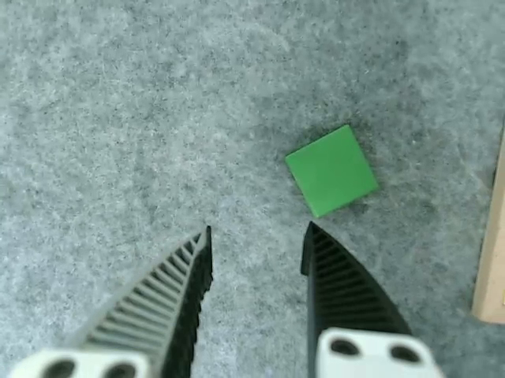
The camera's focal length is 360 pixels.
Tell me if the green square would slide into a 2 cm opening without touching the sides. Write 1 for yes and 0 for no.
0
